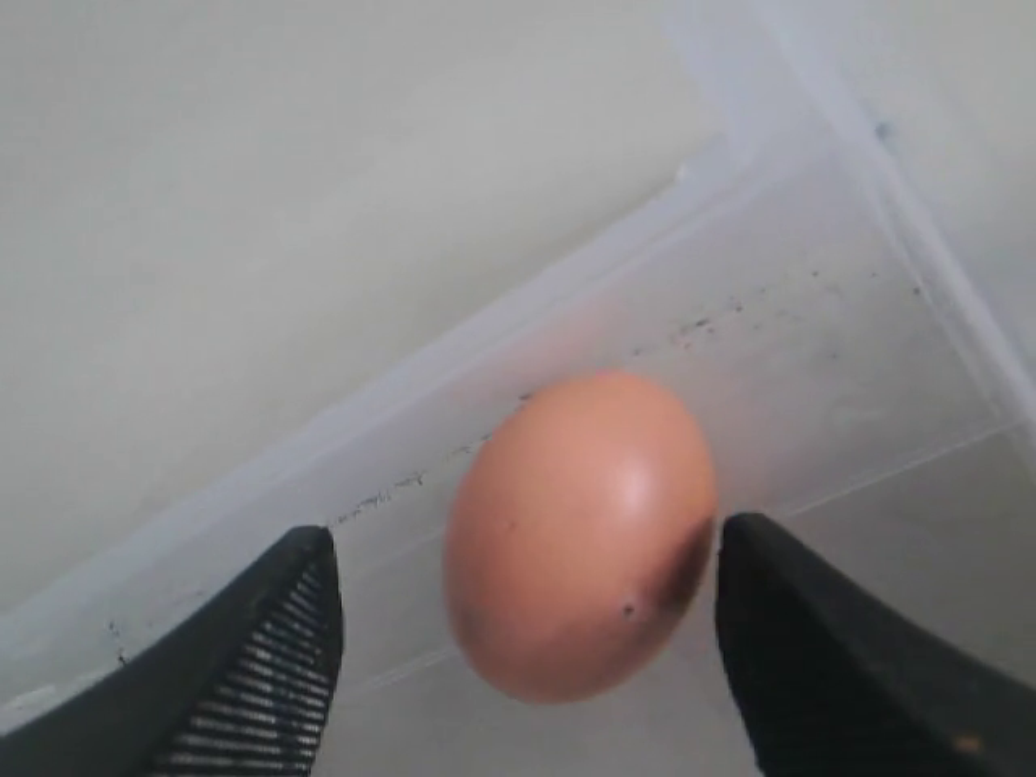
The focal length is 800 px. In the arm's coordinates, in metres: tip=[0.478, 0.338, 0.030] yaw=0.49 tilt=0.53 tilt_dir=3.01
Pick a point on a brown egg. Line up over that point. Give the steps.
Brown egg: pixel (580, 530)
Spot straight below the gripper: (526, 582)
Error right in the image ~ 0.010 m
Error up in the image ~ 0.010 m
Image right, in the arm's axes = (cos(yaw), sin(yaw)) = (cos(0.49), sin(0.49)) = (0.882, 0.471)
Image up, in the arm's axes = (-sin(yaw), cos(yaw)) = (-0.471, 0.882)
Move = error right * image right + error up * image up = 0.010 * (0.882, 0.471) + 0.010 * (-0.471, 0.882) = (0.004, 0.014) m
New position = tip + move = (0.478, 0.338) + (0.004, 0.014) = (0.482, 0.352) m
Length of the move = sqrt(0.004**2 + 0.014**2) = 0.015 m
Lined up before moving (within 0.02 m)? 0.015 < 0.02, so yes
